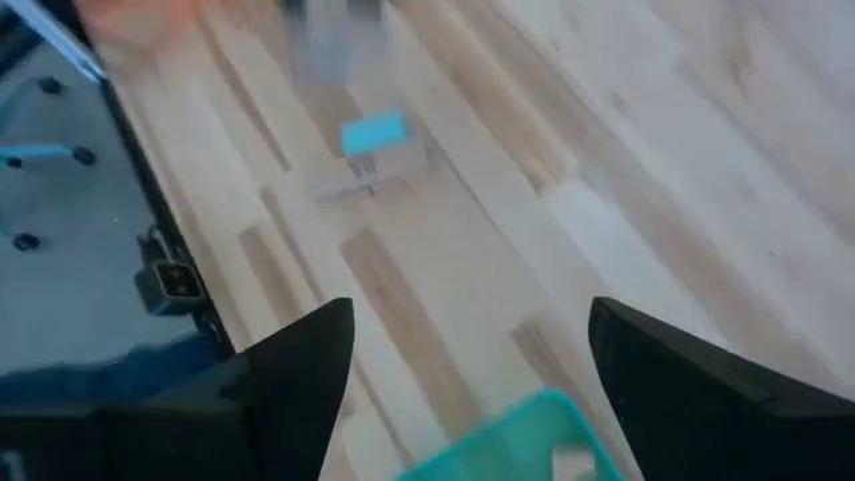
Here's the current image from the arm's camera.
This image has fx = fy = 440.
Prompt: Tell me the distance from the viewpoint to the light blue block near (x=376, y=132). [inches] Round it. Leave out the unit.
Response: 16

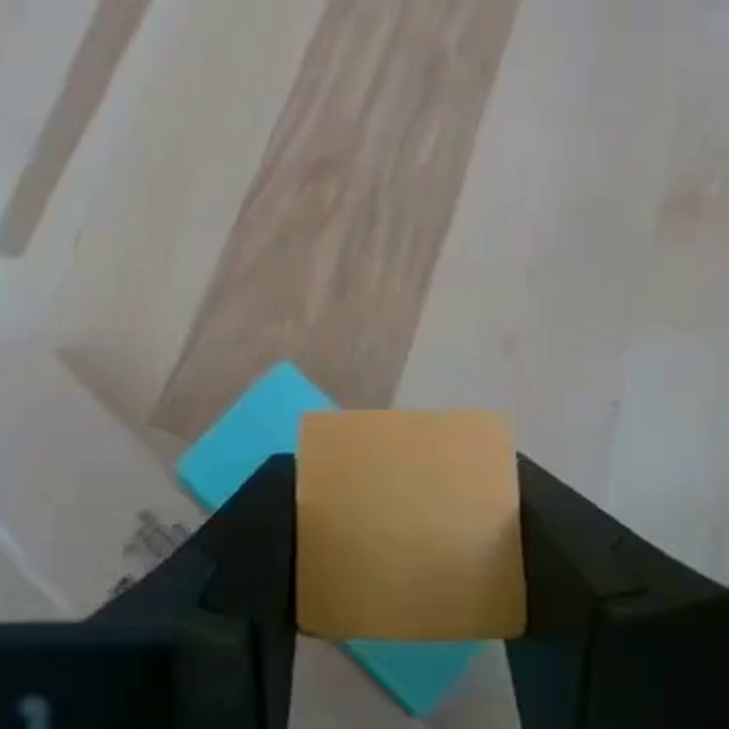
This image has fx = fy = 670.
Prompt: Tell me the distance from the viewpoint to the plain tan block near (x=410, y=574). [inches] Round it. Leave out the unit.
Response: 3

